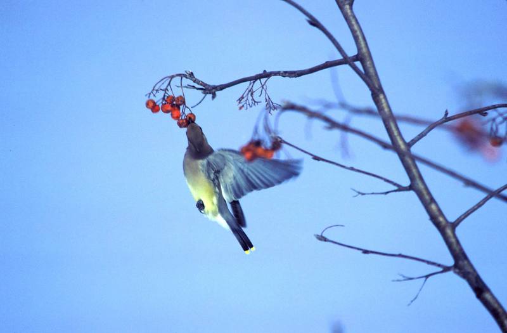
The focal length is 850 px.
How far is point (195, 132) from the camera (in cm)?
133.6
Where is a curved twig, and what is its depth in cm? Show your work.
Position in the image: (378, 252)
Edges: (314, 235), (451, 266)
Size in the image = √((451 - 314)² + (266 - 235)²) = 140 px
True size ≈ 15.0 cm
Depth = focal length × true size / size in the image = 850 × 15.0 / 140 = 91.1 cm
